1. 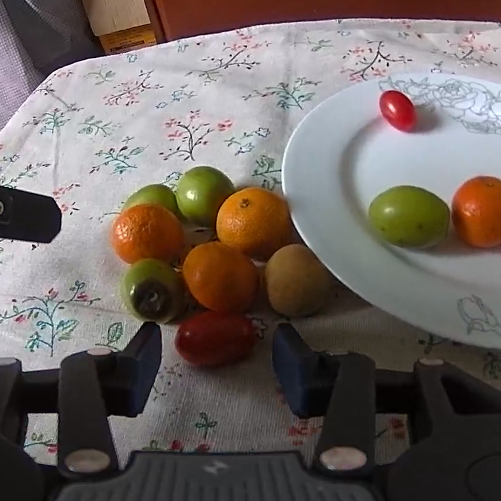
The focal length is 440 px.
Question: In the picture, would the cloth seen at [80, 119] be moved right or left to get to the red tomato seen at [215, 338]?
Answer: Right

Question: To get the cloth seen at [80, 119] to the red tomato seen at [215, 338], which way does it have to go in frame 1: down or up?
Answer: Down

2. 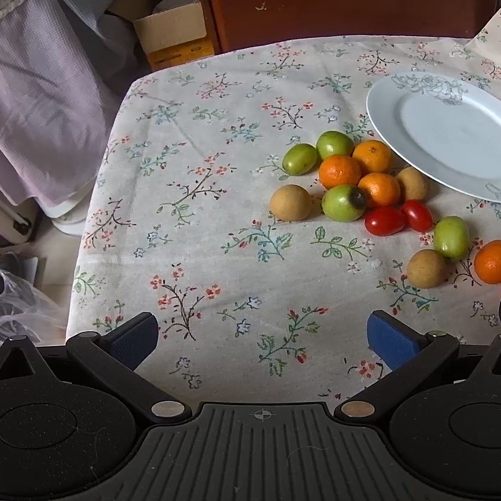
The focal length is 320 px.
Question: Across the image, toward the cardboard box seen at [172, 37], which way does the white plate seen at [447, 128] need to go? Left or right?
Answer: Left

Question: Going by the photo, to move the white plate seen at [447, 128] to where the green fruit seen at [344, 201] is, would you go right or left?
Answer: Left

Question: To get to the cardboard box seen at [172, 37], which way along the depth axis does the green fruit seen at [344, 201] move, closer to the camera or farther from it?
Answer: Farther

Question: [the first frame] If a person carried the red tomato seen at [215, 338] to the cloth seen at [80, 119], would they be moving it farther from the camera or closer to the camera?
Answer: Farther

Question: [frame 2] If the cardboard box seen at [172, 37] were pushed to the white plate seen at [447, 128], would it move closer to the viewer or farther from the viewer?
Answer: Closer

